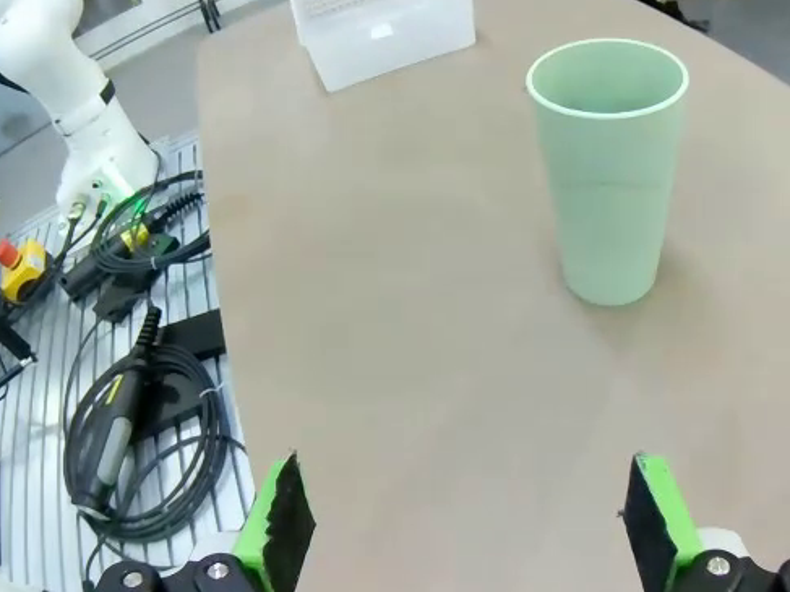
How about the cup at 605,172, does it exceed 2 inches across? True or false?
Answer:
true
